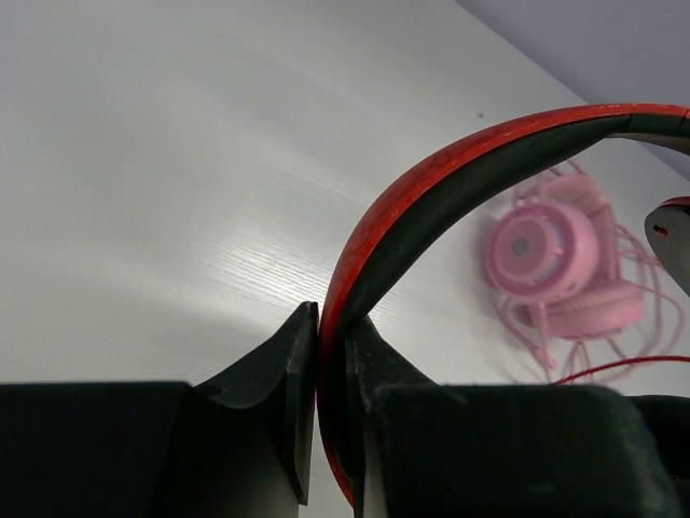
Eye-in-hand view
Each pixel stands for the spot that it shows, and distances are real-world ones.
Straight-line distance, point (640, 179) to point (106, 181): 69.9 centimetres.
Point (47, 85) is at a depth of 28.9 centimetres.
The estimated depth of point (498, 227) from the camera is 43.4 centimetres.
